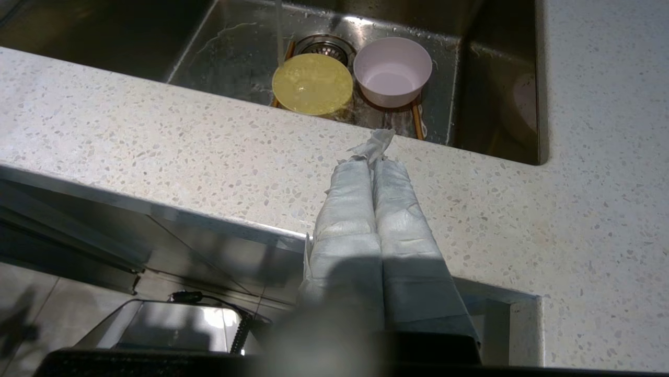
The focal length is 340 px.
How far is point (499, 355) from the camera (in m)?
0.250
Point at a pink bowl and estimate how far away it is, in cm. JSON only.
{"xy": [392, 71], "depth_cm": 55.0}
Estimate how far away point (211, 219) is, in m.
0.238
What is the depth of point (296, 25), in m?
0.609
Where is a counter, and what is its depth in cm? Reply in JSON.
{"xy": [157, 135], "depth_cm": 25.5}
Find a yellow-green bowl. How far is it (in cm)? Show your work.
Pixel: (311, 84)
Edges: (273, 78), (352, 89)
Apparent size = sqrt((352 - 273)**2 + (89 - 78)**2) = 80 px
Actual size ~ 12.2 cm
Distance from the camera = focal length * actual size / apparent size = 340 * 12.2 / 80 = 51.9 cm
